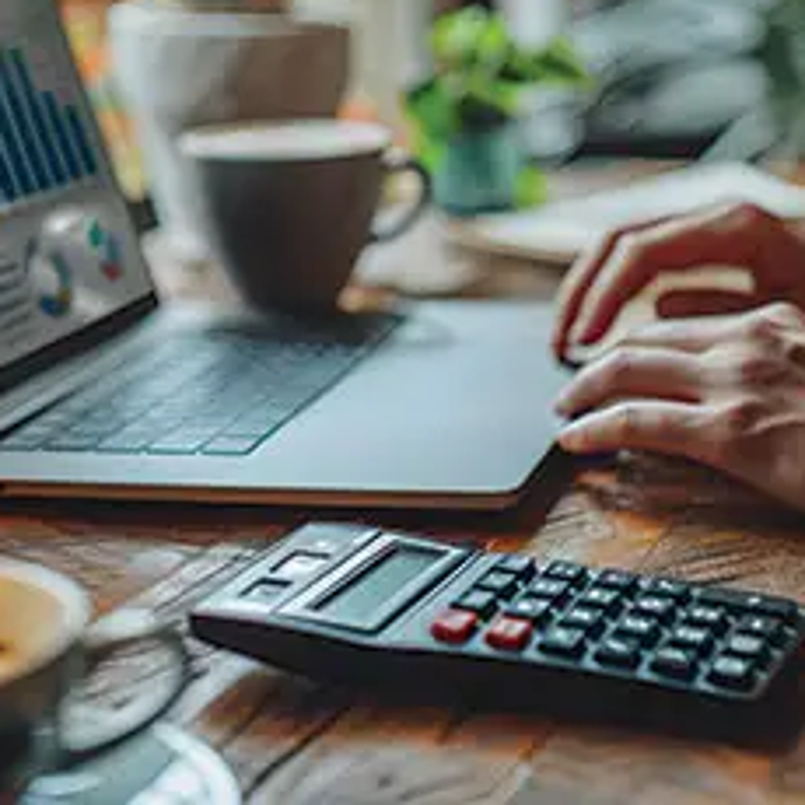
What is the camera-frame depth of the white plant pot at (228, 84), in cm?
137.1
